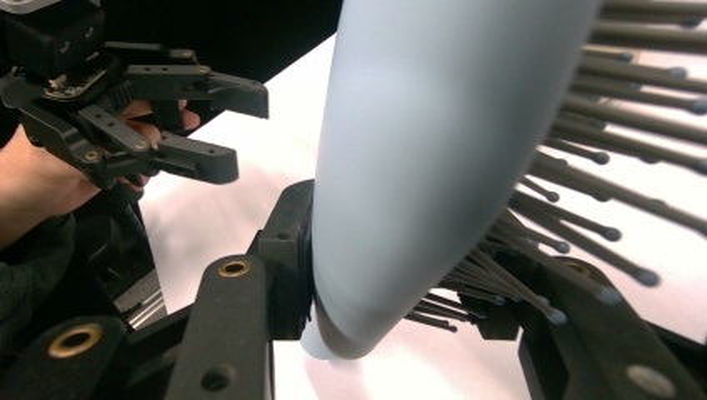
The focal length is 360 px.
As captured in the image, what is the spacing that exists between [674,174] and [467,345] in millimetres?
154

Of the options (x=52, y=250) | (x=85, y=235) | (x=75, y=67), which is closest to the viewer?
(x=75, y=67)

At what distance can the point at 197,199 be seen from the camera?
1.232ft

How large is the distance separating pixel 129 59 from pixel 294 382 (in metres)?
0.226

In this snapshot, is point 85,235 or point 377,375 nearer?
point 377,375

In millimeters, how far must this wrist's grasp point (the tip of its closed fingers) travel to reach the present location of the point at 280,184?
240

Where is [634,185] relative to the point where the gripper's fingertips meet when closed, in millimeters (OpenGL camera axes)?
(156, 15, -98)

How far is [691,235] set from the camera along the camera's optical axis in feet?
0.595

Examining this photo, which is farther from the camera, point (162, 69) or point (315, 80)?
point (315, 80)

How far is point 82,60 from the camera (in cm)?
20.8

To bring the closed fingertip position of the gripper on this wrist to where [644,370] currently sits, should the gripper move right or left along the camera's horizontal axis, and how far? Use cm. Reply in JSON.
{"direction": "right", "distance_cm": 3.2}

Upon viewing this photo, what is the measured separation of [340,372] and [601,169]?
20.1 cm

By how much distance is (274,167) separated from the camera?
0.360m

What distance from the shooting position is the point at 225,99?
239mm

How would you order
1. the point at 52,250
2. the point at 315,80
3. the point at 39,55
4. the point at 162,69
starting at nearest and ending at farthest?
the point at 39,55, the point at 162,69, the point at 52,250, the point at 315,80

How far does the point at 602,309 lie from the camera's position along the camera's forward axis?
0.061 m

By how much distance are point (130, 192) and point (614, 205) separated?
1.040 ft

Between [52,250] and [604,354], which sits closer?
[604,354]

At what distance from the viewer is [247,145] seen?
0.409m

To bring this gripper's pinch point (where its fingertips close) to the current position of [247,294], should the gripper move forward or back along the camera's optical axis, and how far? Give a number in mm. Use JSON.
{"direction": "back", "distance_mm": 47}

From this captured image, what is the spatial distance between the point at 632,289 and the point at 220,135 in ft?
1.391

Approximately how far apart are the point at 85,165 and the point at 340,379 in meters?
0.172

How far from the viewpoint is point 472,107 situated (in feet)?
0.142

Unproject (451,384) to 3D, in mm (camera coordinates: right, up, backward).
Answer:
(49, -92, -179)

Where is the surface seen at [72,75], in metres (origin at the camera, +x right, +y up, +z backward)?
(-0.159, 0.070, -0.203)

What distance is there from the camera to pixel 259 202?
1.091 ft

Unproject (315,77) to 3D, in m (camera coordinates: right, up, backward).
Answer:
(-0.047, 0.154, -0.456)
